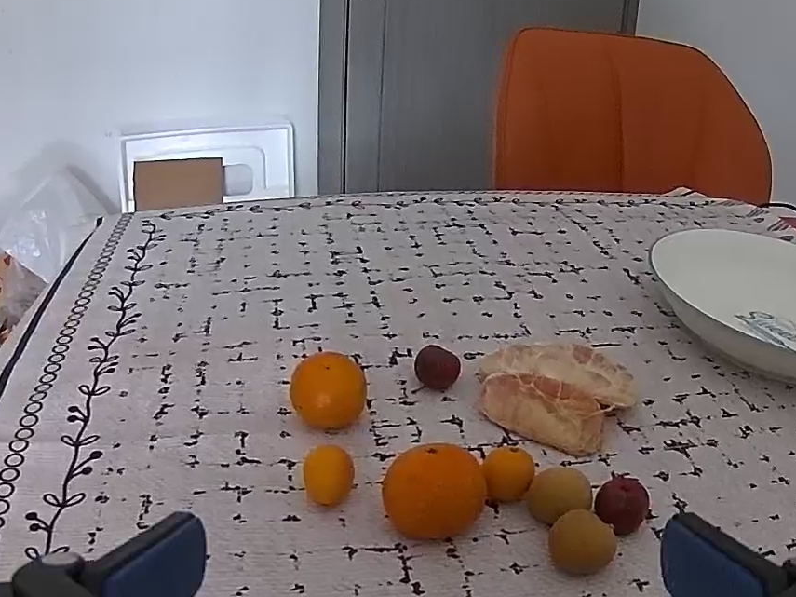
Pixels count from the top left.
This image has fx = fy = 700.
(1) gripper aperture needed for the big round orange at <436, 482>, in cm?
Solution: Close to 4.3 centimeters.
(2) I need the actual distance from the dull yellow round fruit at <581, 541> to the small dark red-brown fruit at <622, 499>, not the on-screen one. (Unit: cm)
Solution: Just about 3.3 centimeters.
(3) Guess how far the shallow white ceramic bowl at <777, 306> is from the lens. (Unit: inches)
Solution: Somewhere near 19.1 inches.
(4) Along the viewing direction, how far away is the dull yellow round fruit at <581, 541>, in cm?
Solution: Maybe 26.3 centimeters.
